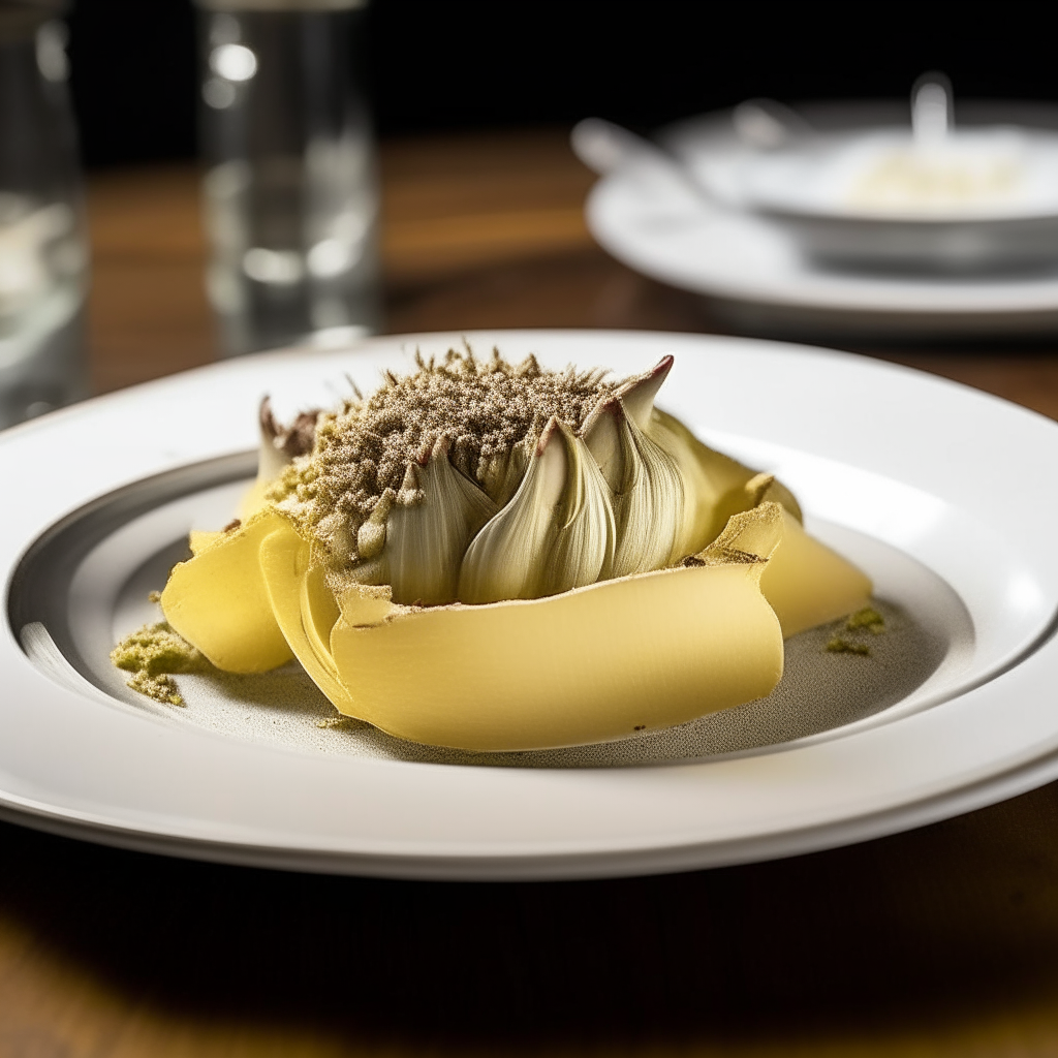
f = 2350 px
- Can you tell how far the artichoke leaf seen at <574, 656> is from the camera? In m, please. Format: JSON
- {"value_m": 0.457}
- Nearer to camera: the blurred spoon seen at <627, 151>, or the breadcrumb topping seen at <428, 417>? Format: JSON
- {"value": "breadcrumb topping"}
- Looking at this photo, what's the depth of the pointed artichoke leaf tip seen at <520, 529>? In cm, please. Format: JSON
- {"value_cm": 48.4}
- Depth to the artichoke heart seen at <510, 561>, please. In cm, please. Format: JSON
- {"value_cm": 48.6}
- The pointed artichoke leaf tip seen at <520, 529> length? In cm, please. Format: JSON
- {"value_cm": 4.1}
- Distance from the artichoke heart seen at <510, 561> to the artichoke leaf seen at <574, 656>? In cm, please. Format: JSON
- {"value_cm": 3.7}
